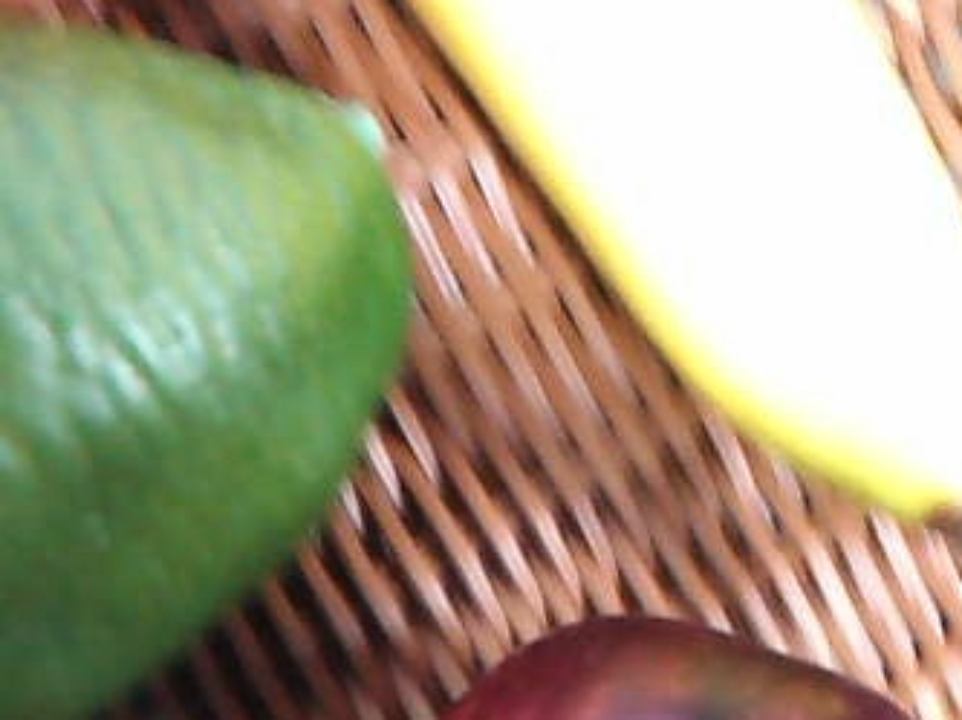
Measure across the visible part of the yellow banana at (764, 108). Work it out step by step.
Real size ~ 3.9 cm
Edge pixels: (578, 240), (880, 27)
Size in pixels = sqrt((880 - 578)**2 + (240 - 27)**2) = 370 px
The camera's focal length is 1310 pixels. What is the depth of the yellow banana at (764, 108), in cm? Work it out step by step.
Distance = focal length * real size / size in pixels = 1310 * 3.9 / 370 = 13.8 cm
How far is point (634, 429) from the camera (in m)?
0.17
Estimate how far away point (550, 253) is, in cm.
16.5
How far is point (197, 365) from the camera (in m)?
0.12
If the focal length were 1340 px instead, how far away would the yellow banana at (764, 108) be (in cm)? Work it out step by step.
Distance = focal length * real size / size in pixels = 1340 * 3.9 / 370 = 14.1 cm
